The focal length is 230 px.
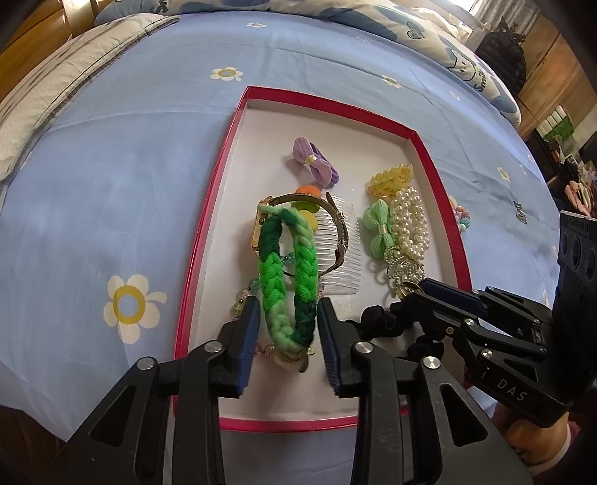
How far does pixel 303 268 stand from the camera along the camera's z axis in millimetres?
122

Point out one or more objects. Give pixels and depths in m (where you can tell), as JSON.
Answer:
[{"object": "pearl bracelet", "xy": [410, 224]}, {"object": "black scrunchie", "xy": [377, 321], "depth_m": 0.129}, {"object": "green braided bracelet", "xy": [287, 268]}, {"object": "red-rimmed white tray", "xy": [209, 209], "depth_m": 0.140}]

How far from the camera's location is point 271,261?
0.124 meters

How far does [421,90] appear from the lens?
0.367m

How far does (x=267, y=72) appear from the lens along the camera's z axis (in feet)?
0.865

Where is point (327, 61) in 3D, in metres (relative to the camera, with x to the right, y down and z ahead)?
(0.071, -0.335, 0.317)

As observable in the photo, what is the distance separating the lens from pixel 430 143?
27.7cm

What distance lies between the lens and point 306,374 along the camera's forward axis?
127mm

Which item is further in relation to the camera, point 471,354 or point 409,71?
point 409,71

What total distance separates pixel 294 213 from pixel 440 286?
0.119 metres

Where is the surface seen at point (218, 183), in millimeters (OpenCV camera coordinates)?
(-50, -44, 155)

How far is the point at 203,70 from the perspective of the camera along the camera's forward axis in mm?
245

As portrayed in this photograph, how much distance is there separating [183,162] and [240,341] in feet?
0.528

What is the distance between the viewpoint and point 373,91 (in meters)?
0.301

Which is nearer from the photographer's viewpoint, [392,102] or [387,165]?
[387,165]

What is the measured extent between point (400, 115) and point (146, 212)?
36.1cm

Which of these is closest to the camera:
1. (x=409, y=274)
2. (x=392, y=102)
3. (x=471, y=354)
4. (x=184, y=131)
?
(x=471, y=354)

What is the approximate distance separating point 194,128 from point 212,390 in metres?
0.223
